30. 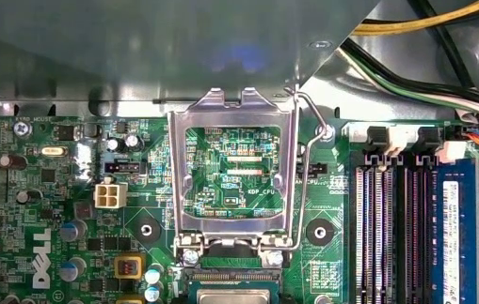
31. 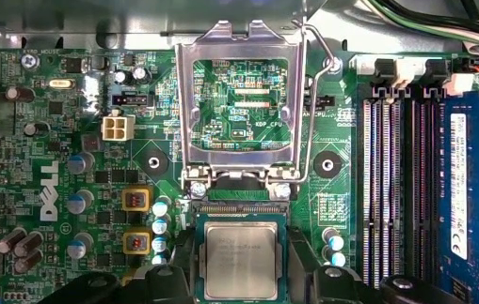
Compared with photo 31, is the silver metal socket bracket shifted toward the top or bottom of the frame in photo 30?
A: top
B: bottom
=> B: bottom
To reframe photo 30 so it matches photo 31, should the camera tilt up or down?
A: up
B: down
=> B: down
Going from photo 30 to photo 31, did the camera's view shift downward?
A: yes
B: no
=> A: yes
